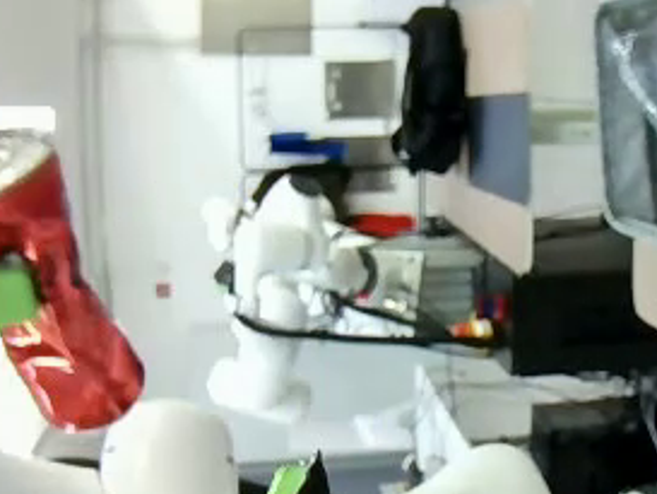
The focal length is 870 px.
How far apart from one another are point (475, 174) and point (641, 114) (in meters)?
1.48

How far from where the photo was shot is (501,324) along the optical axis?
2.00 meters

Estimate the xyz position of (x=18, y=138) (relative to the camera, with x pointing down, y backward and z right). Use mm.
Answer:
(-39, -315, -116)

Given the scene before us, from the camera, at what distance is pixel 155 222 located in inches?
221.63

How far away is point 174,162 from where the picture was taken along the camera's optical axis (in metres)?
5.60

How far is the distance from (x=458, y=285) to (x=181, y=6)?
12.310 ft

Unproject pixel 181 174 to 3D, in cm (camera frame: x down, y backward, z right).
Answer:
(-45.4, -561.0, -94.6)

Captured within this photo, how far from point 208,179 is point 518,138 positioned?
3.90 m

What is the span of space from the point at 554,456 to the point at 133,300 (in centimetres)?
344.5

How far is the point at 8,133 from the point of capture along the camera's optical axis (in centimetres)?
31.8

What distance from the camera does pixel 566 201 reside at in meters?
2.41

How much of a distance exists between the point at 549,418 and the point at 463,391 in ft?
1.11

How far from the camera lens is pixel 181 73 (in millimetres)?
5557

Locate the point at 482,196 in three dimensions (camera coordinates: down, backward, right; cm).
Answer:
(-13.0, -225.2, 39.4)

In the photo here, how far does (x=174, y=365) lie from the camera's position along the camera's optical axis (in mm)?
5708

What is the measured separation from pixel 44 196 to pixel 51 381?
0.09 metres

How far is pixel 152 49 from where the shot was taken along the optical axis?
554.0 centimetres

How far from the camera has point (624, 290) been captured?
6.272ft
